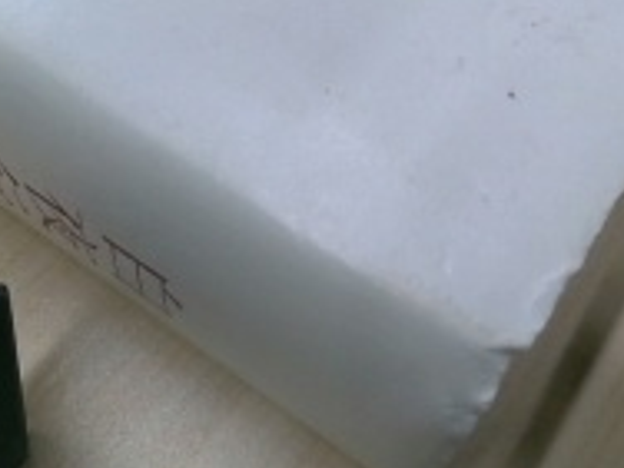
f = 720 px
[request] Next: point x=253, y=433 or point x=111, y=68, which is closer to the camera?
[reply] point x=111, y=68
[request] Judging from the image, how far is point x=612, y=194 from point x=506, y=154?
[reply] 0.011 m
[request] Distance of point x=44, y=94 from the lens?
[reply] 0.081 m
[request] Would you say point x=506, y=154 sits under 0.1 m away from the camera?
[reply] yes
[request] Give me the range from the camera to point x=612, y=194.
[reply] 0.076 m
